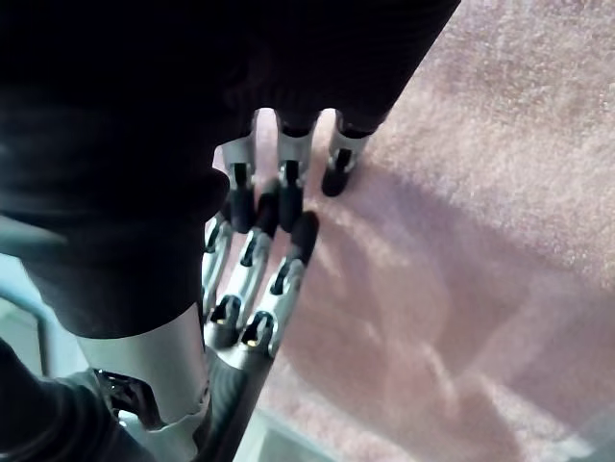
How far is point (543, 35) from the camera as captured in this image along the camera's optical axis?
14.8 cm

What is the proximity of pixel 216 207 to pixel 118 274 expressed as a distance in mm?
28

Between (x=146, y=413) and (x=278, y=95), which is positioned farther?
(x=146, y=413)

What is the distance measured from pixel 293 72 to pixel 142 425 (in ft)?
0.414

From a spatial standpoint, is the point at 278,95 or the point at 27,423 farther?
the point at 27,423

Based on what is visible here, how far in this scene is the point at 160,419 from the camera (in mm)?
106

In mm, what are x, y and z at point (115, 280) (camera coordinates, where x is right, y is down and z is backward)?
(-41, 9, -64)

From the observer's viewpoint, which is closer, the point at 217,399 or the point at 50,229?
the point at 50,229

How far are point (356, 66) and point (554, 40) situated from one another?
15.7 centimetres

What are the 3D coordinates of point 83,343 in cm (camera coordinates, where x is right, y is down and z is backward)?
(-6.3, 3.0, -8.4)

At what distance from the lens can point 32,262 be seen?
0.066 m

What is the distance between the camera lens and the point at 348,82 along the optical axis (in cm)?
7.0

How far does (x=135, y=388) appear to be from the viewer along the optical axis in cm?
9.5

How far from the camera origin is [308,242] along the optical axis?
19.5cm

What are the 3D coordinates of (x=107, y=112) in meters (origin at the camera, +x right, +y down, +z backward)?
(-0.035, -0.023, -0.052)

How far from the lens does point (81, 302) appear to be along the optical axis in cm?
6.0

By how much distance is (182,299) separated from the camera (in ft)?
0.282

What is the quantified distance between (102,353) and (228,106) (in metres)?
0.079

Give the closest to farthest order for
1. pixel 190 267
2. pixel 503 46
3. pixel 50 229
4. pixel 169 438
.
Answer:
1. pixel 50 229
2. pixel 190 267
3. pixel 169 438
4. pixel 503 46

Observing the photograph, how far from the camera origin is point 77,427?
164 mm

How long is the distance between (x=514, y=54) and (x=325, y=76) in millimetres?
150

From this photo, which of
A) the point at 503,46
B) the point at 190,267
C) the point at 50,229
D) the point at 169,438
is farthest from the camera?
the point at 503,46

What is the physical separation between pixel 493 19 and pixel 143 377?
0.748 feet
